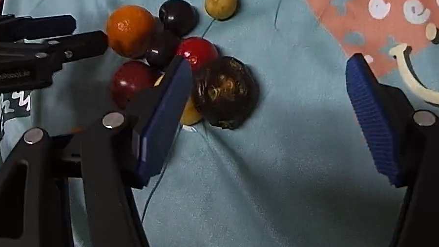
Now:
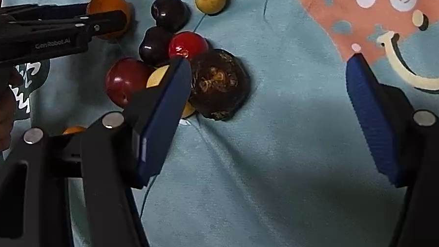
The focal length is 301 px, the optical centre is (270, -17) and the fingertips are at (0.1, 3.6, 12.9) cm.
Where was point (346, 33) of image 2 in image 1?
[358, 44]
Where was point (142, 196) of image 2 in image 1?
[143, 201]
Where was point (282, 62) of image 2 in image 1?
[292, 71]
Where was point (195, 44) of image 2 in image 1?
[204, 51]
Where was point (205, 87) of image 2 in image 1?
[214, 95]
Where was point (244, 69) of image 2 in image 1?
[254, 78]
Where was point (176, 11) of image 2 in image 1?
[184, 16]
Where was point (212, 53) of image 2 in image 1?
[221, 60]
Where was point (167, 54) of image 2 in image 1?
[172, 58]
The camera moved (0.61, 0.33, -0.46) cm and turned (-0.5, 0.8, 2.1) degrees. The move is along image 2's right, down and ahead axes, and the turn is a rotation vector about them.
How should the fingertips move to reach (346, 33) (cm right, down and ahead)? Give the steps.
Same point in image 1: (358, 44)
Lens distortion: small
Without the rotation = (358, 44) rotated by (0.5, -0.8, -2.1) degrees = (355, 38)
Shift in x = 355 − 346 = 9 px, too small to triangulate
Estimated depth ≈ 20.9 cm
Right of the camera ≈ 5.5 cm
Down from the camera ≈ 3.5 cm
From the fingertips = (right, down, depth) − fingertips = (5.5, 3.5, 20.9) − (0.1, 3.6, 12.9) = (5.4, -0.1, 8.0) cm
Between the fingers? no
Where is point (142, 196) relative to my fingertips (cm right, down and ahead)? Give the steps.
Same point in image 1: (143, 201)
Lens distortion: too large to triangulate
Estimated depth ≈ 16.6 cm
Right of the camera ≈ -9.5 cm
Down from the camera ≈ 15.7 cm
From the fingertips = (right, down, depth) − fingertips = (-9.5, 15.7, 16.6) − (0.1, 3.6, 12.9) = (-9.6, 12.1, 3.7) cm
Between the fingers? no
